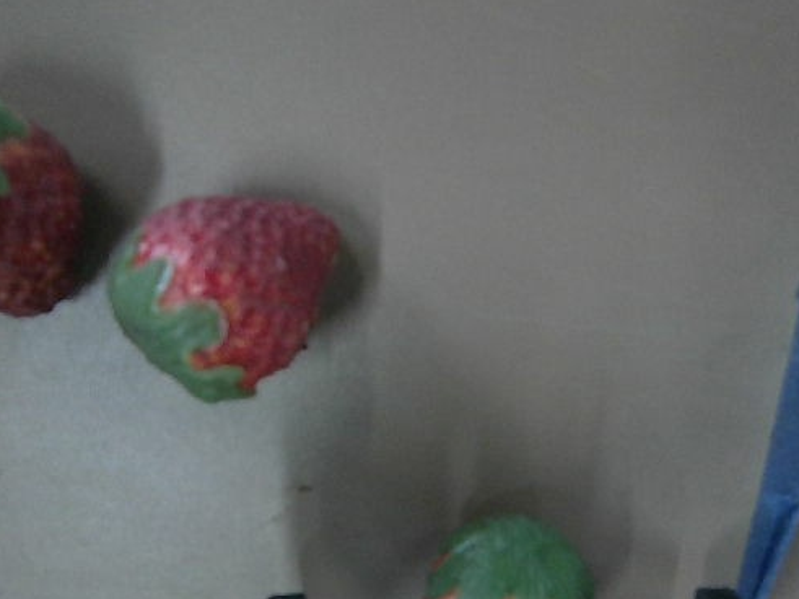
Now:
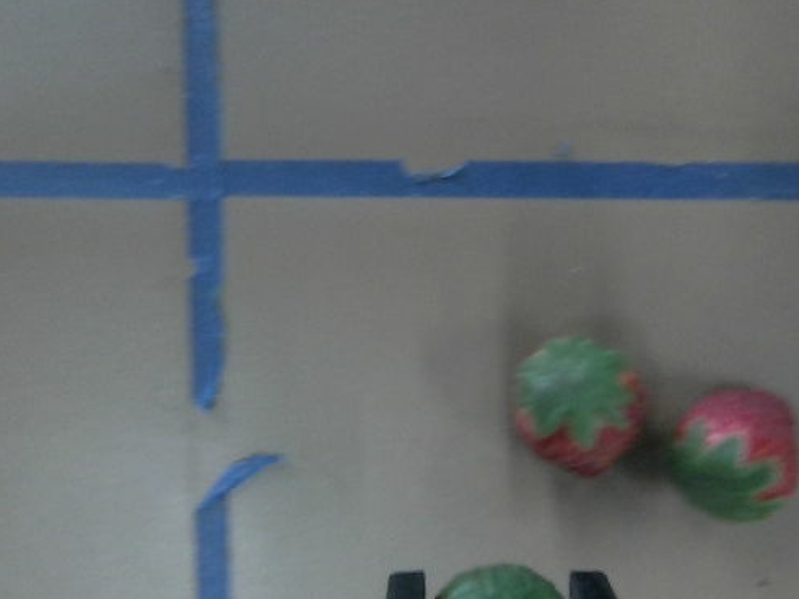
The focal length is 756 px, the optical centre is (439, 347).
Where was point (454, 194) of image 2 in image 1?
out of view
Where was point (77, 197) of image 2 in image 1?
out of view
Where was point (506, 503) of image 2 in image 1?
out of view
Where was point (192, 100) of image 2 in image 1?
out of view
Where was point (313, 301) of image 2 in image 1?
out of view
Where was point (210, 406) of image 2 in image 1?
out of view
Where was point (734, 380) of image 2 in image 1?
[272, 189]
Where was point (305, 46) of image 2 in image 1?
out of view
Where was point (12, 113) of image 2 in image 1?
out of view
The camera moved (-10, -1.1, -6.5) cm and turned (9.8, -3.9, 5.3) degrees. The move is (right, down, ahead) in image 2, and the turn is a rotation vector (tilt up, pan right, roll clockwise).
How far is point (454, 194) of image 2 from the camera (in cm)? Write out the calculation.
Match in image 1: out of view, so can't triangulate
Estimated depth ≈ 20.1 cm
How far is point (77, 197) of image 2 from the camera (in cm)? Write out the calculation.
Match in image 1: out of view, so can't triangulate
Estimated depth ≈ 20.6 cm
